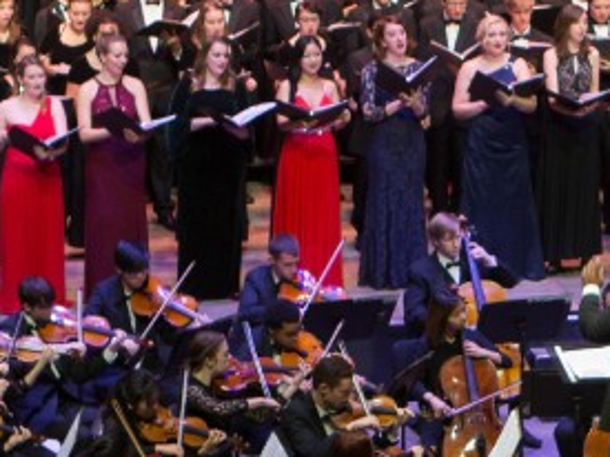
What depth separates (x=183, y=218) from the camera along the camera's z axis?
1459 cm

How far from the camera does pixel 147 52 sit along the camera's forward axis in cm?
1522

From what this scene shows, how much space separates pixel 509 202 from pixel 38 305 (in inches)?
139

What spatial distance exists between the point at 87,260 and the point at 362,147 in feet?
4.42

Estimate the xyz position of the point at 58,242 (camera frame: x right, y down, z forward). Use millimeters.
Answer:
(-1086, 63, 14160)

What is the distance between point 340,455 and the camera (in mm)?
10222

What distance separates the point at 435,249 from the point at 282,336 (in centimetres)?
118

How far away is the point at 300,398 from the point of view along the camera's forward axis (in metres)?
10.9

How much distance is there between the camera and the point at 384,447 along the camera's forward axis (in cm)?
1104

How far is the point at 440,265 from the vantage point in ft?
41.1

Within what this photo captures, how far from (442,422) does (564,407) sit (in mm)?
695

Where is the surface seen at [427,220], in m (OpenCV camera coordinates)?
(0.60, -0.04, 15.81)

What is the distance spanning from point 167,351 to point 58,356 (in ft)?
1.52

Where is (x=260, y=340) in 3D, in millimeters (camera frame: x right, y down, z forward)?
(-171, 433, 12408)

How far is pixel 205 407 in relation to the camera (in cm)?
1125

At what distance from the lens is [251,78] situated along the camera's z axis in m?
14.6

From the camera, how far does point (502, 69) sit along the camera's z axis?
48.0 ft
